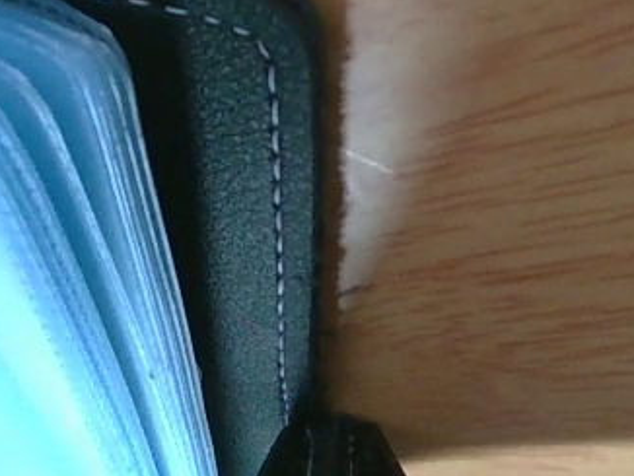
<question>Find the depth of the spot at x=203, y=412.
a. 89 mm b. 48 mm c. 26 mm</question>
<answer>a</answer>
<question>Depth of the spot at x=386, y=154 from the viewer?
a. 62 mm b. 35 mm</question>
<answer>a</answer>
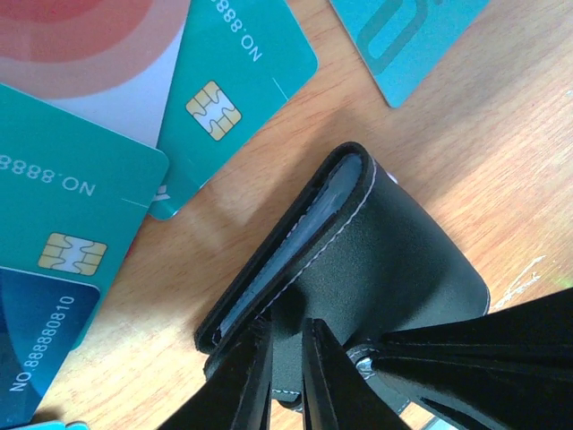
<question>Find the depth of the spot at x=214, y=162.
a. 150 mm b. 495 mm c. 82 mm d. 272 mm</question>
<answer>c</answer>
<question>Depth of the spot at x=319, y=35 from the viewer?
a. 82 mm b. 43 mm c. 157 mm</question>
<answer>a</answer>
